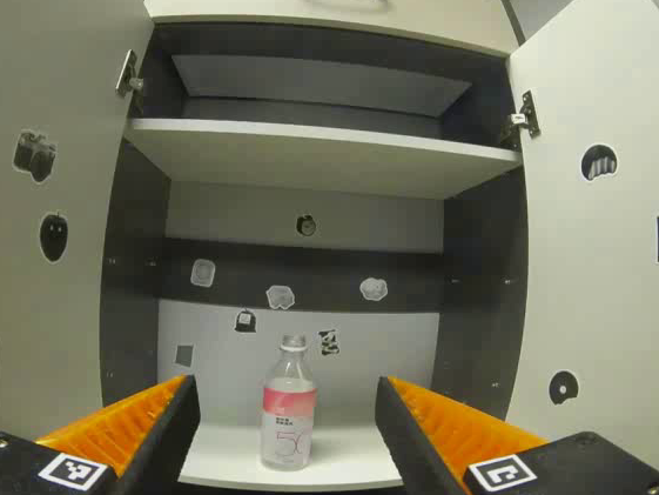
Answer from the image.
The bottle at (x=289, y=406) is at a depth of fifteen inches.
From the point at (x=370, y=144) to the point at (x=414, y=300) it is thirteen inches.
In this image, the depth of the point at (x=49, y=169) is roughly nine inches.
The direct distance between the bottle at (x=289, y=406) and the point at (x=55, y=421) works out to nine inches.
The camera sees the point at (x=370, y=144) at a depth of fifteen inches.
